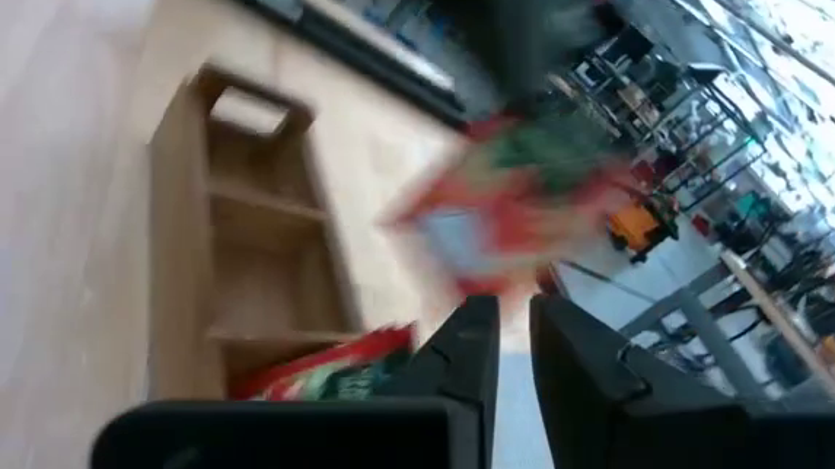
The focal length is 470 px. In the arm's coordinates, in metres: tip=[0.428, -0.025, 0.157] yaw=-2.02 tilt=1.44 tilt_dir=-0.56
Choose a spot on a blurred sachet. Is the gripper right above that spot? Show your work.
Blurred sachet: pixel (509, 207)
Spot straight below the gripper: below the image
Offset right in the image ≈ 0.012 m
Offset up in the image ≈ 0.070 m
Image right, in the arm's axes = (cos(yaw), sin(yaw)) = (cos(-2.02), sin(-2.02)) = (-0.434, -0.901)
Image up, in the arm's axes = (-sin(yaw), cos(yaw)) = (0.901, -0.434)
Move = offset right · image right + offset up · image up = 0.012 · (-0.434, -0.901) + 0.070 · (0.901, -0.434) = (0.058, -0.041) m
Target = tip + move = (0.428, -0.025) + (0.058, -0.041) = (0.486, -0.066) m
Distance to move = √(0.058² + (-0.041)²) = 0.071 m
Lined up (within 0.02 m)? 0.071 ≥ 0.02, so no
